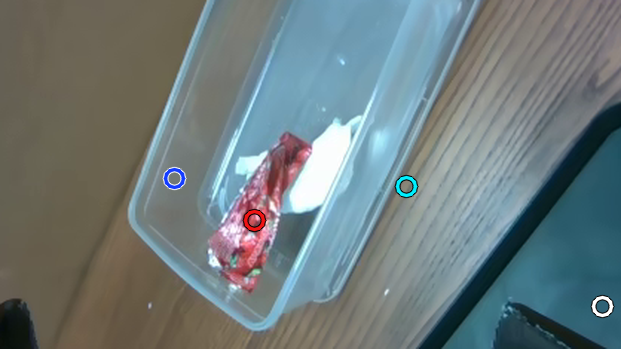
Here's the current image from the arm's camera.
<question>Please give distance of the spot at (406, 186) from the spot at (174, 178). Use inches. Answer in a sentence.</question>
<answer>The real-world distance between the spot at (406, 186) and the spot at (174, 178) is approximately 8.6 in.</answer>
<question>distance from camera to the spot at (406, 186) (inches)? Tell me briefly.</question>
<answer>The spot at (406, 186) sits 16.4 in from the camera.</answer>
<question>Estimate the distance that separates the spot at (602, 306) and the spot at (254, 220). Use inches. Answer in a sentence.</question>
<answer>The actual distance between the spot at (602, 306) and the spot at (254, 220) is close to 10.0 in.</answer>
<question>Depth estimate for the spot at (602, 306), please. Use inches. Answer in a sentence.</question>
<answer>The camera is separated from the spot at (602, 306) by 13.5 in.</answer>
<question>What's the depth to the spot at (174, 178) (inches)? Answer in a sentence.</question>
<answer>Relative to the camera, the spot at (174, 178) sits at a depth of 18.2 in.</answer>
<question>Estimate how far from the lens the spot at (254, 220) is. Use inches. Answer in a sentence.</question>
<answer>The range from the camera to the spot at (254, 220) is 16.2 in.</answer>
